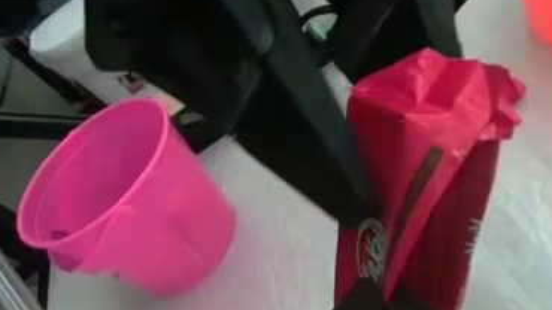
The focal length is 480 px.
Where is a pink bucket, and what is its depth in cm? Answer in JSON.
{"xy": [127, 212], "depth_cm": 32.8}
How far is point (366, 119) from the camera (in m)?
0.103
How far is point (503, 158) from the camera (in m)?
0.355
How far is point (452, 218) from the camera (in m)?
0.104
